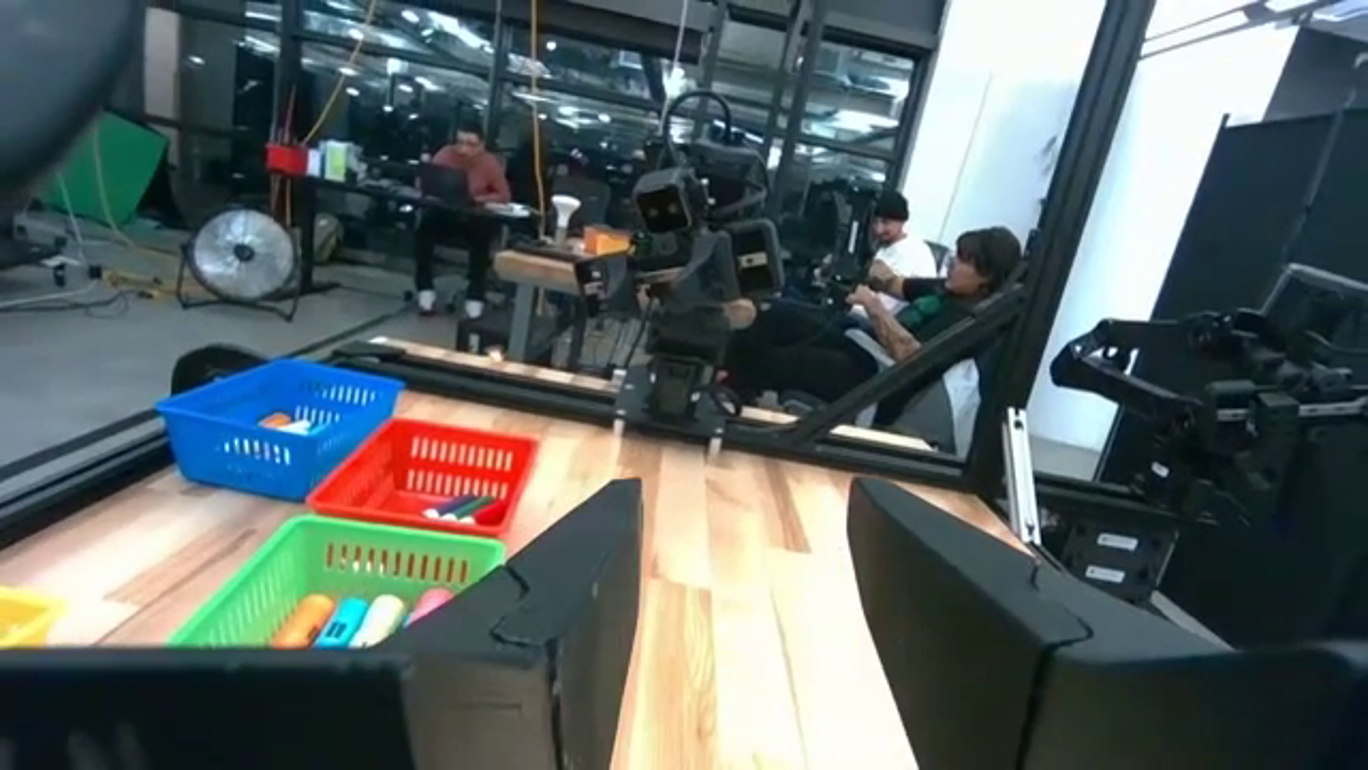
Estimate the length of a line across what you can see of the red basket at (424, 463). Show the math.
Actual size: about 13.1 cm
Edges: (344, 464), (521, 489)
Size in the image = sqrt((521 - 344)^2 + (489 - 464)^2) = 179 px
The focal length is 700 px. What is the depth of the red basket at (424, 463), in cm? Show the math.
Depth = focal length * actual size / size in the image = 700 * 13.1 / 179 = 51.2 cm
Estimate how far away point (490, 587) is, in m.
0.07
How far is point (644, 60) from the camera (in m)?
4.27
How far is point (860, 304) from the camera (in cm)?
236.6
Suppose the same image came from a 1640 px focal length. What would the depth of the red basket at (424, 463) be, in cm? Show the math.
Depth = focal length * actual size / size in the image = 1640 * 13.1 / 179 = 120.0 cm
